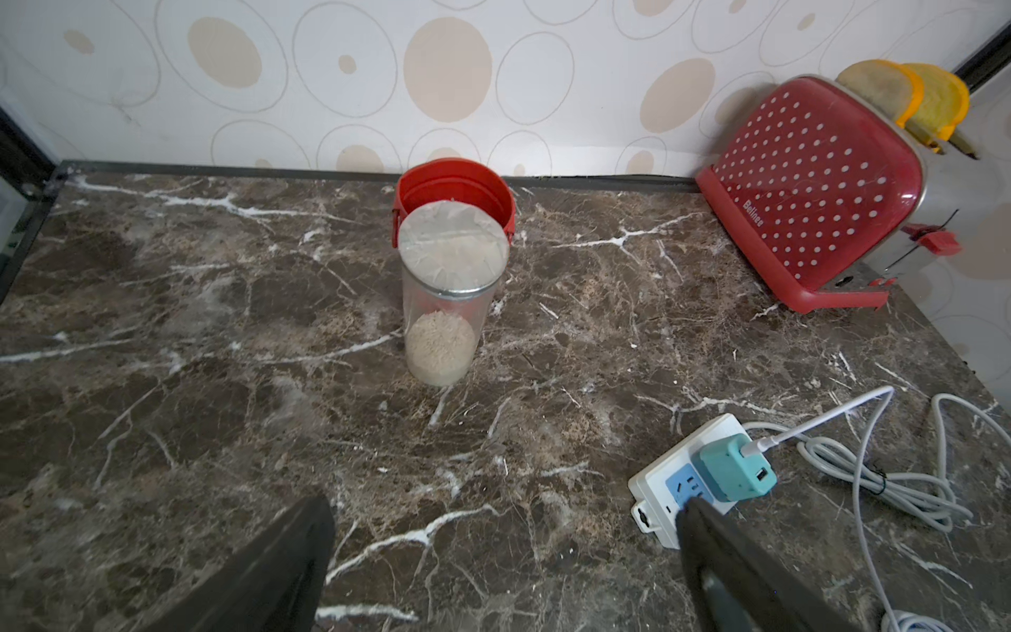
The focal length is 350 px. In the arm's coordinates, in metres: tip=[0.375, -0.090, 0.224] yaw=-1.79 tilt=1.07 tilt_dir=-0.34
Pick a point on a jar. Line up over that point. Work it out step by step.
Jar: at (443, 307)
Spot straight below the gripper: (440, 548)
Error right in the image: about -0.019 m
Error up in the image: about 0.118 m
Image right, in the arm's axes = (cos(yaw), sin(yaw)) = (cos(-1.79), sin(-1.79)) = (-0.217, -0.976)
Image up, in the arm's axes = (-sin(yaw), cos(yaw)) = (0.976, -0.217)
Move = error right * image right + error up * image up = -0.019 * (-0.217, -0.976) + 0.118 * (0.976, -0.217) = (0.119, -0.007) m
Target = tip + move = (0.375, -0.090) + (0.119, -0.007) = (0.494, -0.097) m
Length of the move = sqrt(0.119^2 + (-0.007)^2) = 0.119 m
Lined up to begin with (within 0.02 m)? 0.119 >= 0.02, so no
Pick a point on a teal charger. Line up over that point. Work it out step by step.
Teal charger: at (732, 464)
Spot straight below the gripper: (440, 548)
Error right in the image: about 0.219 m
Error up in the image: about 0.052 m
Image right, in the arm's axes = (cos(yaw), sin(yaw)) = (cos(-1.79), sin(-1.79)) = (-0.217, -0.976)
Image up, in the arm's axes = (-sin(yaw), cos(yaw)) = (0.976, -0.217)
Move = error right * image right + error up * image up = 0.219 * (-0.217, -0.976) + 0.052 * (0.976, -0.217) = (0.003, -0.225) m
Target = tip + move = (0.375, -0.090) + (0.003, -0.225) = (0.378, -0.315) m
Length of the move = sqrt(0.003^2 + (-0.225)^2) = 0.225 m
Lined up to begin with (within 0.02 m)? 0.225 >= 0.02, so no
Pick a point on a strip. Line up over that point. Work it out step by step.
Strip: at (652, 492)
Spot straight below the gripper: (440, 548)
Error right in the image: about 0.171 m
Error up in the image: about 0.038 m
Image right, in the arm's axes = (cos(yaw), sin(yaw)) = (cos(-1.79), sin(-1.79)) = (-0.217, -0.976)
Image up, in the arm's axes = (-sin(yaw), cos(yaw)) = (0.976, -0.217)
Move = error right * image right + error up * image up = 0.171 * (-0.217, -0.976) + 0.038 * (0.976, -0.217) = (0.000, -0.175) m
Target = tip + move = (0.375, -0.090) + (0.000, -0.175) = (0.375, -0.265) m
Length of the move = sqrt(0.000^2 + (-0.175)^2) = 0.175 m
Lined up to begin with (within 0.02 m)? 0.175 >= 0.02, so no
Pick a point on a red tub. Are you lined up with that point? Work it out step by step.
Red tub: at (454, 190)
Spot straight below the gripper: (440, 548)
Error right in the image: about -0.019 m (measured in the arm's xy plane; from this camera angle, the point appears right of the landing spot)
Error up in the image: about 0.263 m
Image right, in the arm's axes = (cos(yaw), sin(yaw)) = (cos(-1.79), sin(-1.79)) = (-0.217, -0.976)
Image up, in the arm's axes = (-sin(yaw), cos(yaw)) = (0.976, -0.217)
Move = error right * image right + error up * image up = -0.019 * (-0.217, -0.976) + 0.263 * (0.976, -0.217) = (0.261, -0.039) m
Target = tip + move = (0.375, -0.090) + (0.261, -0.039) = (0.636, -0.129) m
Length of the move = sqrt(0.261^2 + (-0.039)^2) = 0.264 m
Lined up (within 0.02 m)? 0.264 >= 0.02, so no
